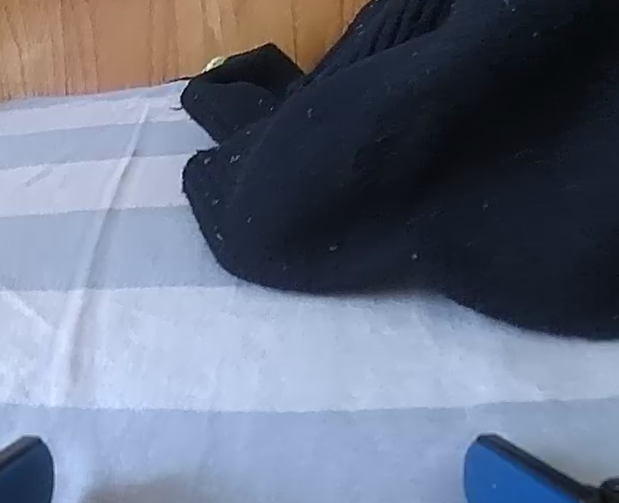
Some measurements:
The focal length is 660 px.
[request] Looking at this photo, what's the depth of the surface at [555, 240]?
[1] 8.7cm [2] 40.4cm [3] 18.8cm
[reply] [3]
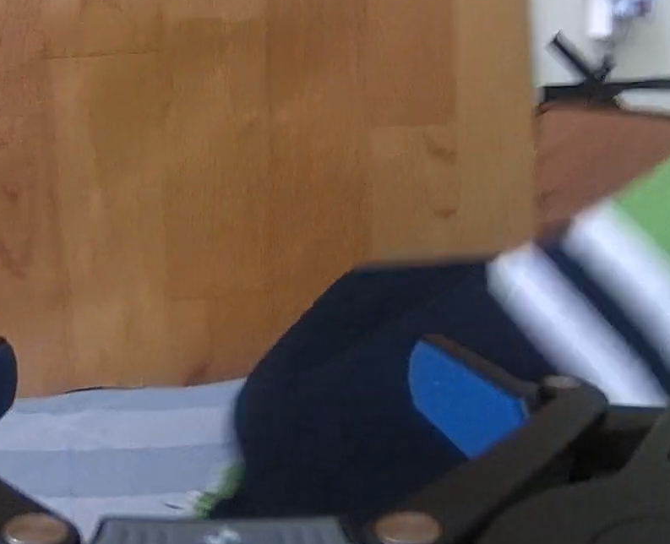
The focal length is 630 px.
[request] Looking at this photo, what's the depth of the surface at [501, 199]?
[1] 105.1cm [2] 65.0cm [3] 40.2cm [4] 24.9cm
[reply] [2]
